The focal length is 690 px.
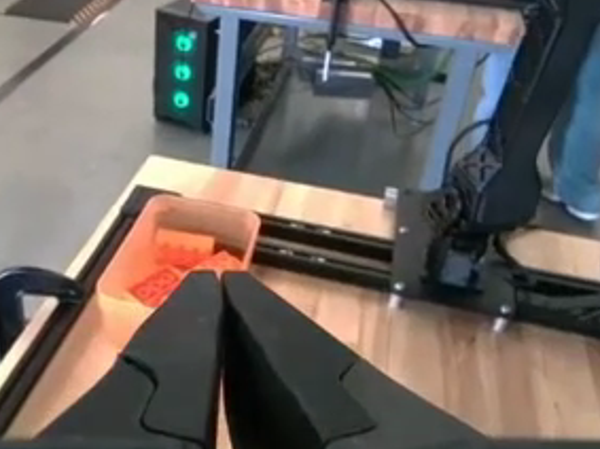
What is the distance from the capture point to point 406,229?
33.63 inches

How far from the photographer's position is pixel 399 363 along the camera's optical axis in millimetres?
710

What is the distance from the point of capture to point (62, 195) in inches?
91.92

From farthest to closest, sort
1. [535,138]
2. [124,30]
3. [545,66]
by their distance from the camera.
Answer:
1. [124,30]
2. [535,138]
3. [545,66]

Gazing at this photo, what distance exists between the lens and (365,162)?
2656 mm

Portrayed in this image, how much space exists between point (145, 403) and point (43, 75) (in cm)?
335.4

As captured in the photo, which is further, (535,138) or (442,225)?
(442,225)

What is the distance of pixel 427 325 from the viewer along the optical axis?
75.9 cm

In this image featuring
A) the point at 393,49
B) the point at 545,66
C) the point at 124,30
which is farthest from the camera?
the point at 124,30

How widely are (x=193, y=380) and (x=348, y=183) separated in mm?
2463

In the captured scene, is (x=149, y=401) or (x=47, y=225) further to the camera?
(x=47, y=225)

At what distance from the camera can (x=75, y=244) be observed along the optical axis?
6.971ft

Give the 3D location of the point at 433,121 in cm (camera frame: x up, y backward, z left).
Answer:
(43.0, -298.0, -53.7)

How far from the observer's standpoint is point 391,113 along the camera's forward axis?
300.1 centimetres

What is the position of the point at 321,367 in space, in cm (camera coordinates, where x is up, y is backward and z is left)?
(-1.5, -7.6, -0.2)

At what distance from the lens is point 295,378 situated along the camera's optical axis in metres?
0.074

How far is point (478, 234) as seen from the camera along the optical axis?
29.87 inches

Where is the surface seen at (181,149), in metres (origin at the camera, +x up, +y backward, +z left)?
(0.298, -2.683, 0.471)

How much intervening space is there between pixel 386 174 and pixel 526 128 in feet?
6.396

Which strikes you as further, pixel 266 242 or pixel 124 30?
pixel 124 30

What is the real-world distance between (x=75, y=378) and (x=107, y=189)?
1851 mm

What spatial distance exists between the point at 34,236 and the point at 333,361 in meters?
2.224

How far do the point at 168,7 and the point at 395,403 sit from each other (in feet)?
8.862
